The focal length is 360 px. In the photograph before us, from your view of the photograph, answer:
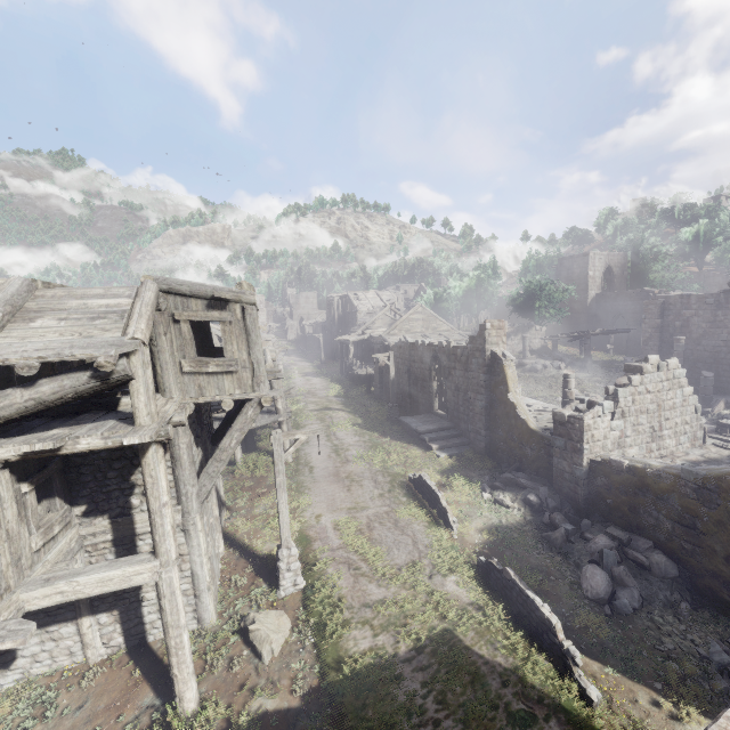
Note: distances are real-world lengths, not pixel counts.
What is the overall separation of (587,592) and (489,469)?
724 centimetres

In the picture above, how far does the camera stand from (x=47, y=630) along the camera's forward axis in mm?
8758

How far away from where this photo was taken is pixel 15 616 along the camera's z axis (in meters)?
6.40

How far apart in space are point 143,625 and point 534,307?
127 ft

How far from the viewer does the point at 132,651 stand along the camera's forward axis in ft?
30.5

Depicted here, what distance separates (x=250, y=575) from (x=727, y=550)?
13378 millimetres

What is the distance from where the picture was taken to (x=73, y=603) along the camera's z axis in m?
8.87

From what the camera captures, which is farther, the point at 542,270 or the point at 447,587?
the point at 542,270

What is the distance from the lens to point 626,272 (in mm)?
41750

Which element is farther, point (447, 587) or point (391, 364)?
point (391, 364)

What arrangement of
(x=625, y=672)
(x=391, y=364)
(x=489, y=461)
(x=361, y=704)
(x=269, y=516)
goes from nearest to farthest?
(x=361, y=704) < (x=625, y=672) < (x=269, y=516) < (x=489, y=461) < (x=391, y=364)

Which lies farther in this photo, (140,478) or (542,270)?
(542,270)

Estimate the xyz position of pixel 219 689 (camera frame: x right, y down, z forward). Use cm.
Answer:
(-332, 740, 833)

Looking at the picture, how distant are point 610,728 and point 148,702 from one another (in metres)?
9.93

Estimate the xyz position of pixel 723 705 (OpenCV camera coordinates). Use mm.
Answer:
(7648, 7258, 7781)

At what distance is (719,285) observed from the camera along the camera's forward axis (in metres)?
57.5

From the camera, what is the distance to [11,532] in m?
6.56

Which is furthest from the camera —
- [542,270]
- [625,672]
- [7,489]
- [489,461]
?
[542,270]

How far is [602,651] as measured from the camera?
29.3 feet

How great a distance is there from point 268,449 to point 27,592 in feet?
46.3

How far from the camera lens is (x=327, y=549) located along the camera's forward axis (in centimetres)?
1219

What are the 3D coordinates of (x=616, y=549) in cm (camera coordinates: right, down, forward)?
(774, 567, 1123)

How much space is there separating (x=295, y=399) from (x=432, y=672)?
83.6ft
